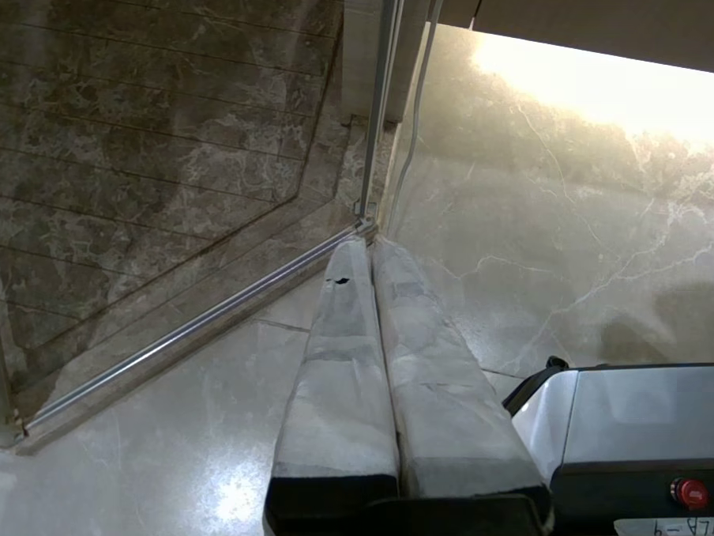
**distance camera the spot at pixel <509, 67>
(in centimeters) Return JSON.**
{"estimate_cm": 87.6}

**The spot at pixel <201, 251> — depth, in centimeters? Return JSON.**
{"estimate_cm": 73.2}

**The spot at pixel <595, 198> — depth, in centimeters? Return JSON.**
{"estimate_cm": 81.7}

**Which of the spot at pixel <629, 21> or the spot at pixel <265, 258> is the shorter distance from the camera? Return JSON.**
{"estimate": "spot at pixel <629, 21>"}

